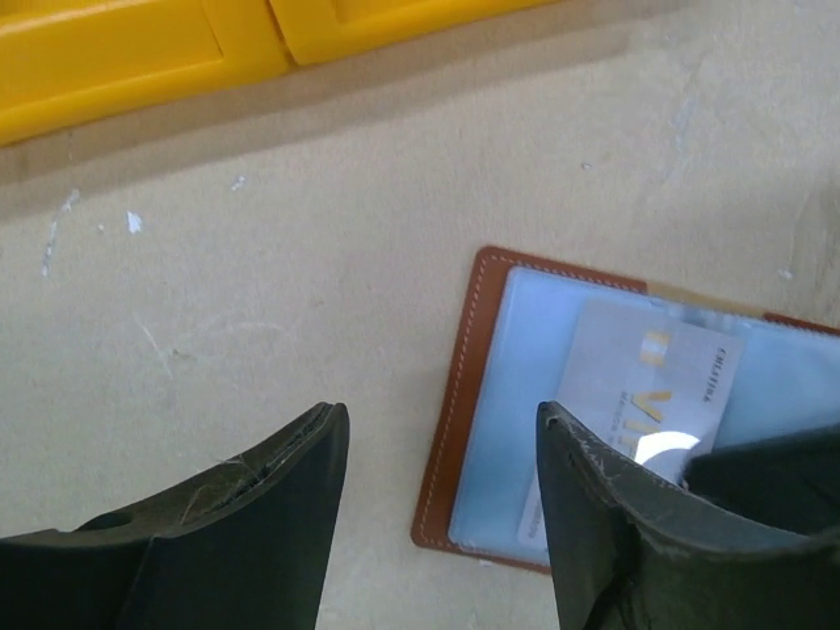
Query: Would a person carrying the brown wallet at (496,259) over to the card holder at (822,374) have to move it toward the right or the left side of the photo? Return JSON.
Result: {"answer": "right"}
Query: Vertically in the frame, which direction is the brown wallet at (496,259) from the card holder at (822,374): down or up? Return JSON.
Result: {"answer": "up"}
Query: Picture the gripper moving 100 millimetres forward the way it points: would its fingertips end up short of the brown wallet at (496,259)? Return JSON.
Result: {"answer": false}
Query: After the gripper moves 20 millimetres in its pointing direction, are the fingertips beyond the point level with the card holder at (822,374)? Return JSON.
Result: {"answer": false}
